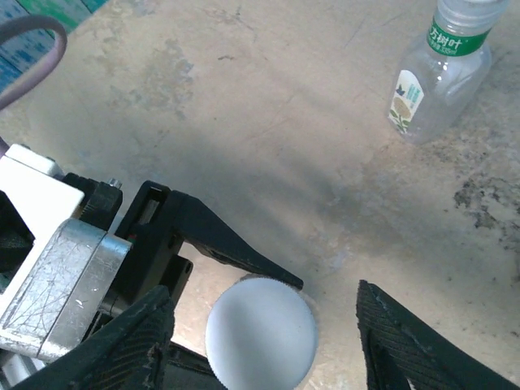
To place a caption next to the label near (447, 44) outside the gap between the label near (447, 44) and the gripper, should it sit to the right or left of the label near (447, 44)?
right

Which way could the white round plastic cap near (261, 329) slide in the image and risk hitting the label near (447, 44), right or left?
right

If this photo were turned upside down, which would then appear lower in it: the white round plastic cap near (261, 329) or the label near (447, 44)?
the label

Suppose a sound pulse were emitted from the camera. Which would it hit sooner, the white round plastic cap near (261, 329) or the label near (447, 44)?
the white round plastic cap

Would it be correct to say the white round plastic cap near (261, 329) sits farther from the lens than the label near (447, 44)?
no

